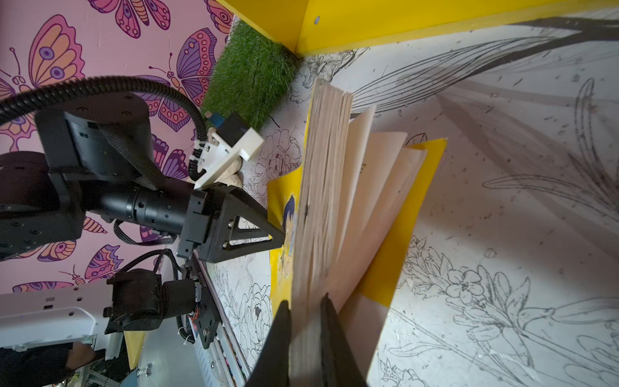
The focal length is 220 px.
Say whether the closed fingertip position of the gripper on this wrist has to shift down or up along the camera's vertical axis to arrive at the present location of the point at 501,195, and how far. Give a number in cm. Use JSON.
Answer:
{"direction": "up", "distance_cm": 4.6}

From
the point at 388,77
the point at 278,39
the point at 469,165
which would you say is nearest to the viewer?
the point at 469,165

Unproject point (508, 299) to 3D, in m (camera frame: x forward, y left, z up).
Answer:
(0.134, -0.126, -0.064)

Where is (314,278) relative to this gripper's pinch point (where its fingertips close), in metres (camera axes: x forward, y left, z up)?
(-0.002, -0.005, 0.015)

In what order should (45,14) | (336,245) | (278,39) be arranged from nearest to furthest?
1. (336,245)
2. (278,39)
3. (45,14)

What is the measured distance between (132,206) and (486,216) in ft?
0.991

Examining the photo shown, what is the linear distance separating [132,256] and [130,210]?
22.82 inches

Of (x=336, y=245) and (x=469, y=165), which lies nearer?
(x=336, y=245)

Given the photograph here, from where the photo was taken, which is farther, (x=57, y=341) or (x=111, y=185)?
(x=57, y=341)

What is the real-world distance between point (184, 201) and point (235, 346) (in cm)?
25.0

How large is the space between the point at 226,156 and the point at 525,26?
25.1 cm

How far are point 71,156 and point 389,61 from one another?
29.3 cm

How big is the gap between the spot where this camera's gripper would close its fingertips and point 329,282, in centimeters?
1.7

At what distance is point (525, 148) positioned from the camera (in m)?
0.137

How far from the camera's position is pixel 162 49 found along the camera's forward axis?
53.0cm

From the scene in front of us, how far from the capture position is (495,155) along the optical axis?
0.481 feet

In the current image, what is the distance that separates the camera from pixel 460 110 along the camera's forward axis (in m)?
0.164

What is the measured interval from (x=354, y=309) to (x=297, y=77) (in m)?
0.297

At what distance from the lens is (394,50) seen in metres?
0.210

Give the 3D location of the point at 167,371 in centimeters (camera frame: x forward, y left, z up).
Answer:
(54.3, 34.0, -42.7)

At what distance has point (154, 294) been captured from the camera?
1.232 feet

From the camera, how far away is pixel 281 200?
10.78 inches

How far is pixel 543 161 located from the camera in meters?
0.131

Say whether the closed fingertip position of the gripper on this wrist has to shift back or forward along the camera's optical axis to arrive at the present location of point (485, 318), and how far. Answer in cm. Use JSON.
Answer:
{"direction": "forward", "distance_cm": 4.6}

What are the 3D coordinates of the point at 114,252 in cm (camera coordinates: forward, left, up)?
(62.1, 54.0, -17.1)

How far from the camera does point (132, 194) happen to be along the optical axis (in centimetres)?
21.8

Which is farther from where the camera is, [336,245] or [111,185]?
[111,185]
